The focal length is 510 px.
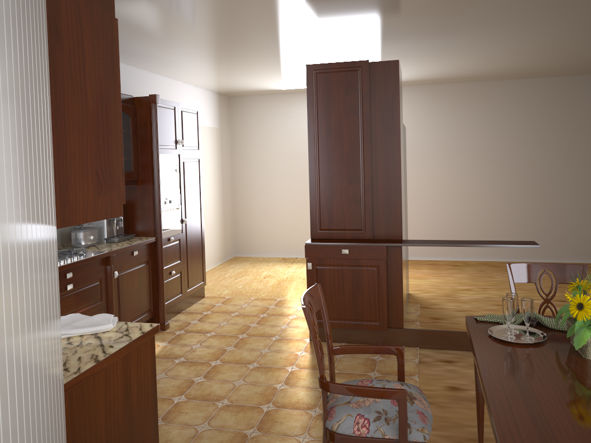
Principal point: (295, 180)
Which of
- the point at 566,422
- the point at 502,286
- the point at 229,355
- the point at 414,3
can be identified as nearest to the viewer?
the point at 566,422

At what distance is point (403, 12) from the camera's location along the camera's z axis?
3555 millimetres

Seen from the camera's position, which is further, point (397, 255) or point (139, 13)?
point (397, 255)

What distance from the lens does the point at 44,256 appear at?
1.15 meters

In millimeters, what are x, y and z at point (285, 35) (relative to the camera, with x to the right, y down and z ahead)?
(-76, -1167, 4098)

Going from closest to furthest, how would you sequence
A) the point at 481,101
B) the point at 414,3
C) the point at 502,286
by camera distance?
the point at 414,3 → the point at 502,286 → the point at 481,101

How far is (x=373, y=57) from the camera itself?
5.08 meters

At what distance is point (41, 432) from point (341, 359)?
2.87 metres

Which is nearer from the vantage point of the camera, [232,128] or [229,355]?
[229,355]

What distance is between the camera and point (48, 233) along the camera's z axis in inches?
48.2

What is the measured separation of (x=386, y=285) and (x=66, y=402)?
272cm

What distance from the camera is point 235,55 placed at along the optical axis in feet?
15.8

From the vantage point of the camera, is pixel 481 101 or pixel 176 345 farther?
pixel 481 101

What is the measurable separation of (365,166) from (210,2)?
5.50 feet

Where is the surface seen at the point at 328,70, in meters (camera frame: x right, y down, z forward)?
(0.26, -0.87, 4.04)

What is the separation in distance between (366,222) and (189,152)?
2.05 metres

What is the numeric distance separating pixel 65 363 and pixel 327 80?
2.95 meters

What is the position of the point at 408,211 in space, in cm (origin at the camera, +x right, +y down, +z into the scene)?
(160, 44, 724)

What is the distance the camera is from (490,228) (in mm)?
6984

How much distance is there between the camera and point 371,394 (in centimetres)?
166

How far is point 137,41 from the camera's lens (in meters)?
4.15

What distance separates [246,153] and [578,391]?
6604 millimetres

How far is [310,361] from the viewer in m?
3.63
